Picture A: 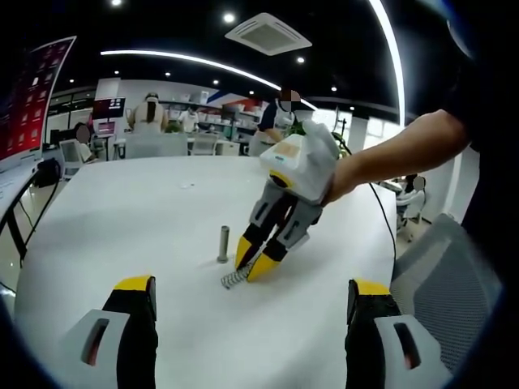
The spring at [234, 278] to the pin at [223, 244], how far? 0.050 metres.
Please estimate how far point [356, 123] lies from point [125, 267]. 5.778 metres.
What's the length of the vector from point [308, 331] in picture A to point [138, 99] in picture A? 5.520 metres.
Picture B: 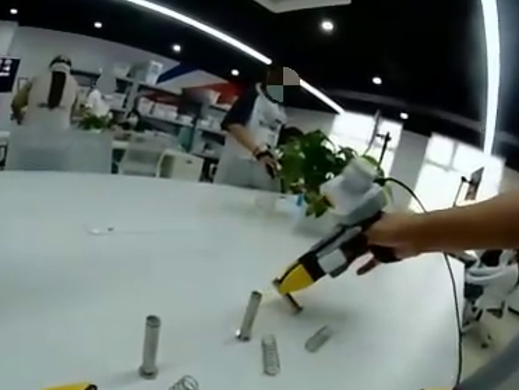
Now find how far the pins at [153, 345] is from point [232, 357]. 0.095 metres.
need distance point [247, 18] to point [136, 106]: 2.331 metres.
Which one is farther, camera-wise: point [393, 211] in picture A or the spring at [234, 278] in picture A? Point [393, 211] in picture A.
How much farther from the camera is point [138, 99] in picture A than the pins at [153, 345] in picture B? 3.147 metres.
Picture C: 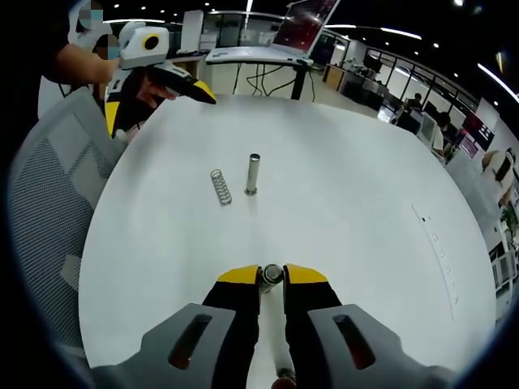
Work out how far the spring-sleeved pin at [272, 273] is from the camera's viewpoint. 0.115 metres.
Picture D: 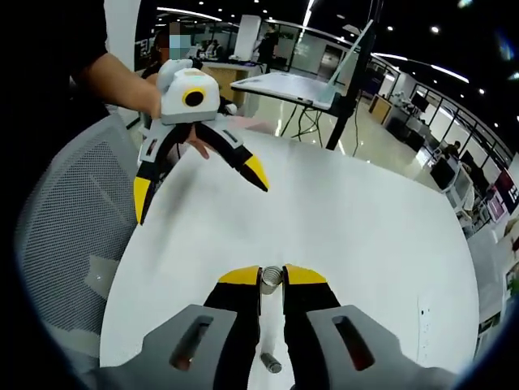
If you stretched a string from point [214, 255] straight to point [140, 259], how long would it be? 0.123 metres.
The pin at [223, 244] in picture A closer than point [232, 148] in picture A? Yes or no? Yes.
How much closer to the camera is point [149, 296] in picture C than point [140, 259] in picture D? 0.077 metres.
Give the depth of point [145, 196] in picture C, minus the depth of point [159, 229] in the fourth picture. -0.046 metres.
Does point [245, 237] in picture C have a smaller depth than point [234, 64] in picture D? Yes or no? Yes.
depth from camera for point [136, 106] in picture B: 4.642 metres.
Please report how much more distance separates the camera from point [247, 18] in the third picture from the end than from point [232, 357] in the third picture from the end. 3.557 metres.
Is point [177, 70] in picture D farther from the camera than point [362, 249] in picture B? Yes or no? No.
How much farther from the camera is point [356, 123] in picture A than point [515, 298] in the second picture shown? 0.984 metres.
